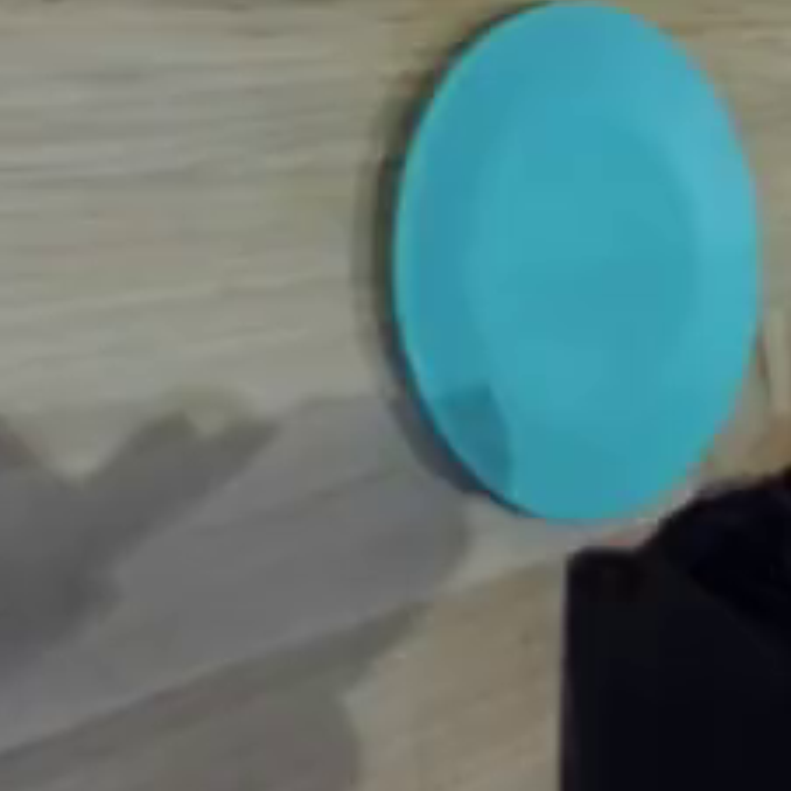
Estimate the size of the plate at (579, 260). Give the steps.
True span ~ 11.5 cm
Opposite edges: (568, 1), (568, 523)
Span in pixels = 523 - 1 = 522 px
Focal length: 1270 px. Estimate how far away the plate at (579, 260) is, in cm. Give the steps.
Distance from the camera = focal length * true span / span in pixels = 1270 * 11.5 / 522 = 28.0 cm
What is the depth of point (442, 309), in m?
0.261
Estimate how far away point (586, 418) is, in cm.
29.1
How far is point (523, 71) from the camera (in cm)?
27.1
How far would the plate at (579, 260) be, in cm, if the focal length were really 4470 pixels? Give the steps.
Distance from the camera = focal length * true span / span in pixels = 4470 * 11.5 / 522 = 98.5 cm
